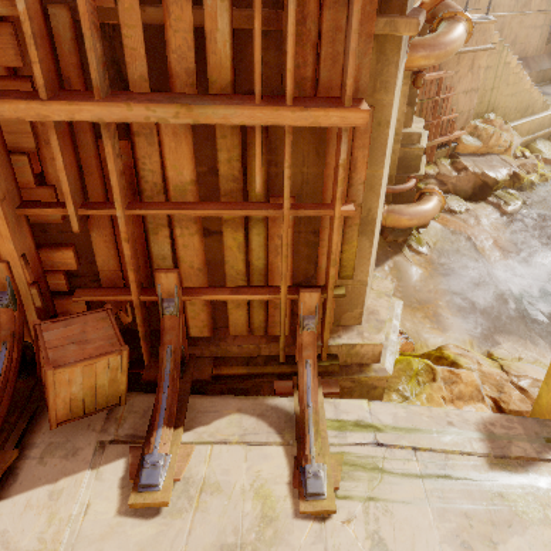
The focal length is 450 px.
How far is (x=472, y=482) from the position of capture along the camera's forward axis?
4.19 metres

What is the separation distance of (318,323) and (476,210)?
9.51 meters

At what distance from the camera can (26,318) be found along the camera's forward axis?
13.3 feet

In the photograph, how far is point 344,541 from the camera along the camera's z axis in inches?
143

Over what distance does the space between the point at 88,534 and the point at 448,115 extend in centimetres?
1228

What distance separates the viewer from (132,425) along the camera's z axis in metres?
4.08

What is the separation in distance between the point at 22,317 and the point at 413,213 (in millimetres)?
7782

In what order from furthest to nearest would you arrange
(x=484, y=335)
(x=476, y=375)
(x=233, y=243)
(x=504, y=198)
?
(x=504, y=198) > (x=484, y=335) > (x=476, y=375) > (x=233, y=243)

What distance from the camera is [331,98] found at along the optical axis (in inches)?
127

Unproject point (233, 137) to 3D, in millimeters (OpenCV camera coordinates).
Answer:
(-321, -1091, 3467)

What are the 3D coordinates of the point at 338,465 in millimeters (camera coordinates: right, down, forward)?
(549, 1568, 4031)

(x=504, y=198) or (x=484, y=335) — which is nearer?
(x=484, y=335)

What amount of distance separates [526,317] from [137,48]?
938cm

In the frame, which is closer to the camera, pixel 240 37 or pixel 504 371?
pixel 240 37

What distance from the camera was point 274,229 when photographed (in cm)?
398

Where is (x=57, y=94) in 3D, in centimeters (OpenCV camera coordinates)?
(-151, -127, 314)

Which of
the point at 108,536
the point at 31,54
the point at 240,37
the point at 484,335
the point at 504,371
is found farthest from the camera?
the point at 484,335

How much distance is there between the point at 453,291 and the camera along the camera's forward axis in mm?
9565

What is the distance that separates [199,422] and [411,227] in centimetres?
799

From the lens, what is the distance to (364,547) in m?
3.63

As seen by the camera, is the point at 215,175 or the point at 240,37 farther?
the point at 215,175

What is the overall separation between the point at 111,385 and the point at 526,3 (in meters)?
20.3

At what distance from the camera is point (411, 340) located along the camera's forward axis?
24.9 feet
